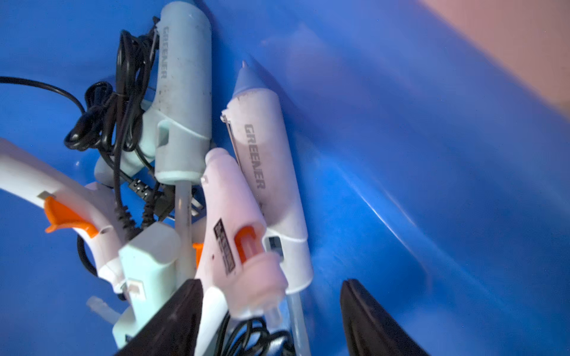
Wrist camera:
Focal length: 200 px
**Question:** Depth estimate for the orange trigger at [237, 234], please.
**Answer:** It's roughly 10.3 cm from the lens.

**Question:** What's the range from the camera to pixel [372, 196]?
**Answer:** Maybe 15.7 cm.

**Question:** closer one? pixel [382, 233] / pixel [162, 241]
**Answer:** The nearer one is pixel [162, 241].

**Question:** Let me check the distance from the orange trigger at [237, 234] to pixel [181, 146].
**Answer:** My estimate is 8.4 cm.

